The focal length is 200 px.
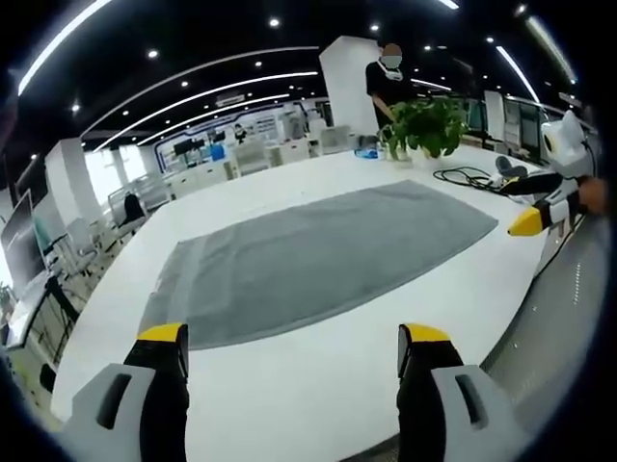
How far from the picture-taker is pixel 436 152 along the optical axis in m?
0.590

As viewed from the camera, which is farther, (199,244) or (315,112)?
(315,112)

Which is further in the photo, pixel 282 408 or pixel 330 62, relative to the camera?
pixel 330 62

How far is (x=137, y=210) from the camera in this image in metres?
2.041

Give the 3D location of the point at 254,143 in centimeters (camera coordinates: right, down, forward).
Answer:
(-72.5, -135.1, 272.4)

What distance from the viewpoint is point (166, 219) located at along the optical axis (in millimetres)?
723

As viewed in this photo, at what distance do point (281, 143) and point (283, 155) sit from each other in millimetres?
202

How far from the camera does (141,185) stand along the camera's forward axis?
7.256ft

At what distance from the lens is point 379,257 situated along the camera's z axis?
300mm

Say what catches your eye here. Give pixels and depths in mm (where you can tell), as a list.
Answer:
- potted plant [424,125]: 578 mm
- person [388,82]
- grey towel [318,255]: 333 mm
- white table [289,404]: 139 mm

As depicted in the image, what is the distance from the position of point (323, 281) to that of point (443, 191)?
46.3 centimetres

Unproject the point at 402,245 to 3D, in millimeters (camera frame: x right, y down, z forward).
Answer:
(163, 16, 311)

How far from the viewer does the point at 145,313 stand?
0.855 feet

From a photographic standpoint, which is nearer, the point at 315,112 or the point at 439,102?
the point at 439,102

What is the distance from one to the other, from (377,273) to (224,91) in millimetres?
6665

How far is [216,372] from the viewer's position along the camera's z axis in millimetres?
174

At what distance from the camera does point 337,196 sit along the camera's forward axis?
1.811 feet

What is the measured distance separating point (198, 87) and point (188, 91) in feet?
1.001
